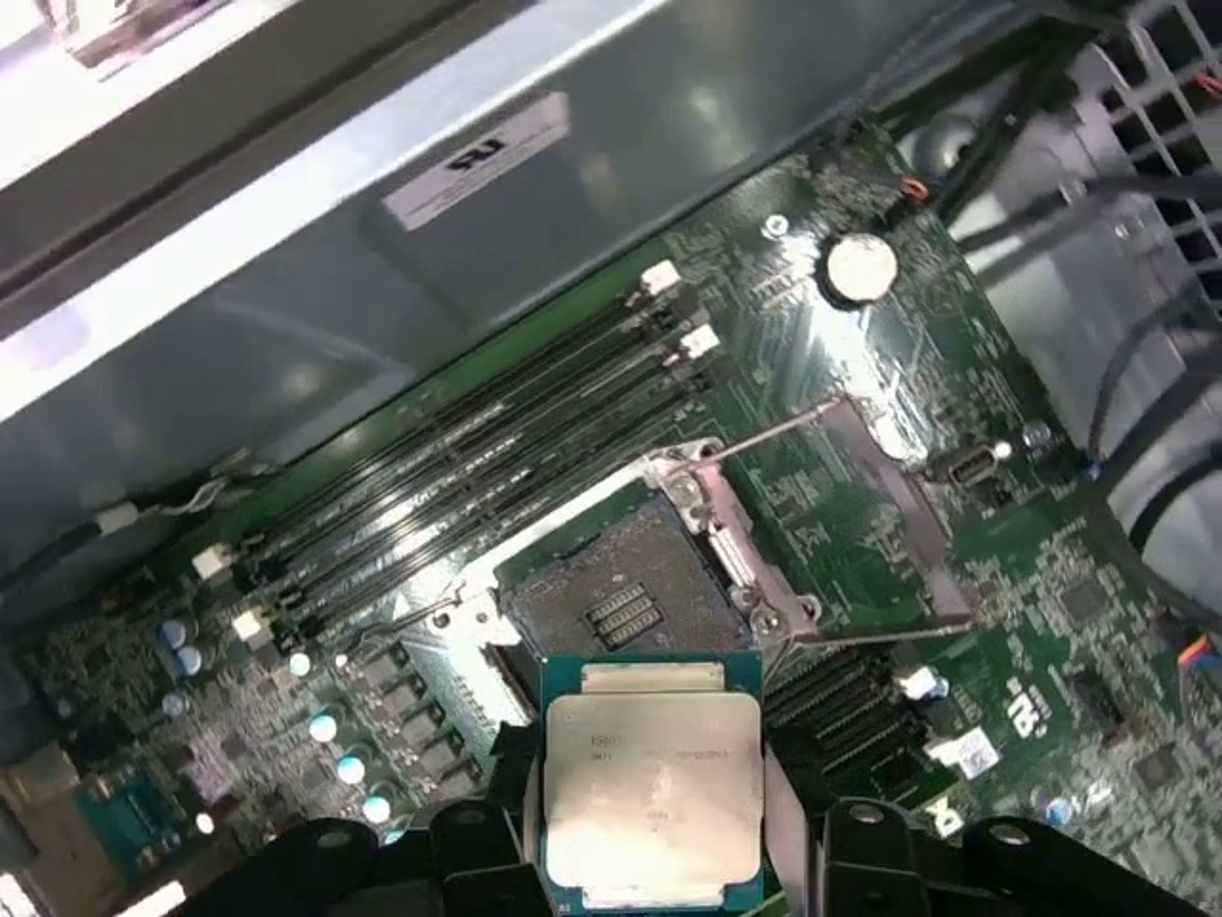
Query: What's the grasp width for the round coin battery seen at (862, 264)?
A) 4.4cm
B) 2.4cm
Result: B
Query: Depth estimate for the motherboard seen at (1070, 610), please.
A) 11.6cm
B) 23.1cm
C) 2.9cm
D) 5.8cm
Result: B
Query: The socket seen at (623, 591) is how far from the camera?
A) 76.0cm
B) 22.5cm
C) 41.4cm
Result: B
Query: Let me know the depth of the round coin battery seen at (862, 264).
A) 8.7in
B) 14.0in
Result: A
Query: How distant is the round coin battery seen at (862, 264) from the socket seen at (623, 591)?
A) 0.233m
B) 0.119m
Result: B
